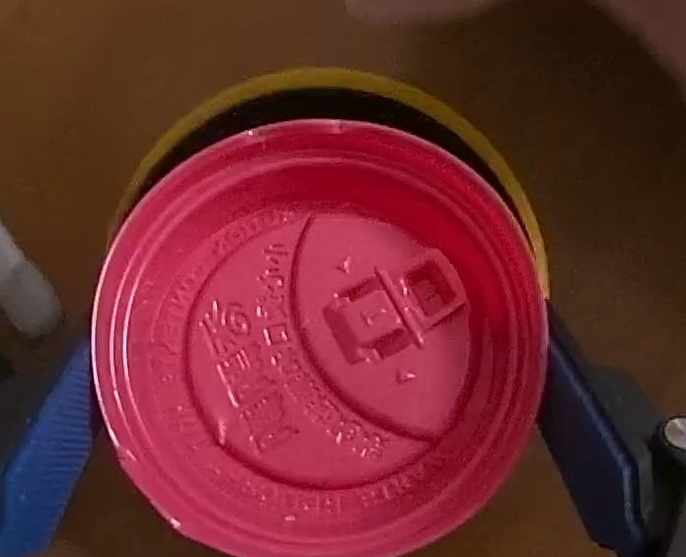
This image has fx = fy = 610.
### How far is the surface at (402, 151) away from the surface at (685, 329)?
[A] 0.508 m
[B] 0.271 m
A

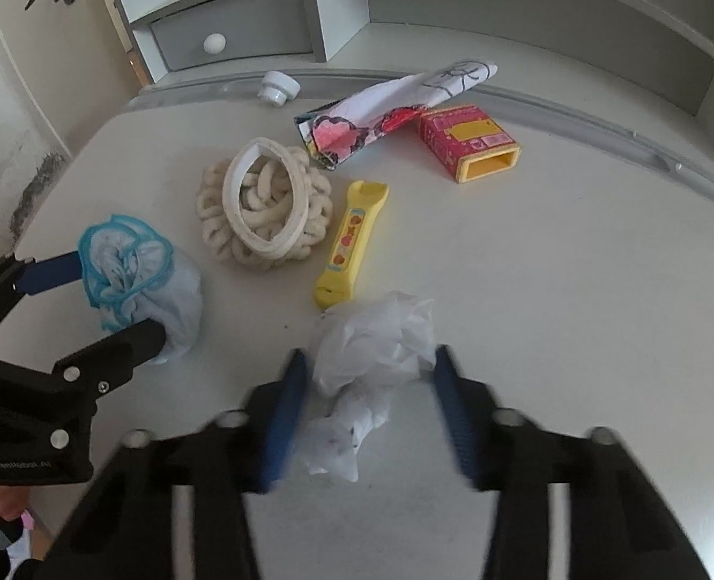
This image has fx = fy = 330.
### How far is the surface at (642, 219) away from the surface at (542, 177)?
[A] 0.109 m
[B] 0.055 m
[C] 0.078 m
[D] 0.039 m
C

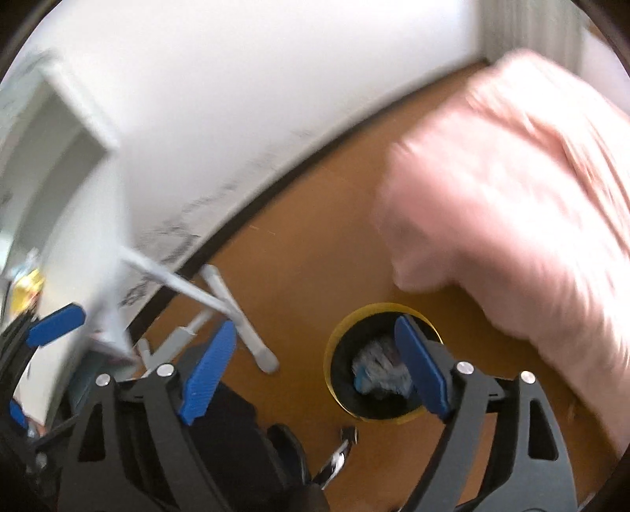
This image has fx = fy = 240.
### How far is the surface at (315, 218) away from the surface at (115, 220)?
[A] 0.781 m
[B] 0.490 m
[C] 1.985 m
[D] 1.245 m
A

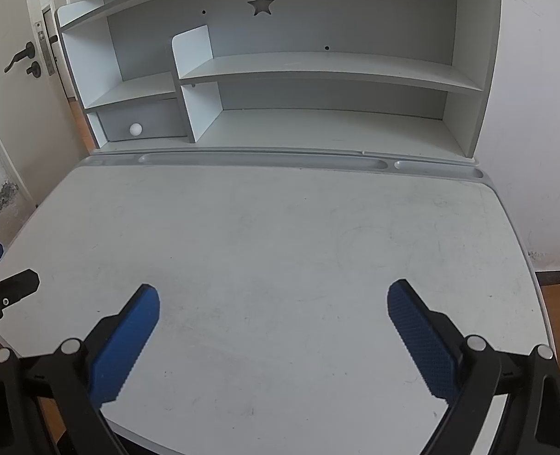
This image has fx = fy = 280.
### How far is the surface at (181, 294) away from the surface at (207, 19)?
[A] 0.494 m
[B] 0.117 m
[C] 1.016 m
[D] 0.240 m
A

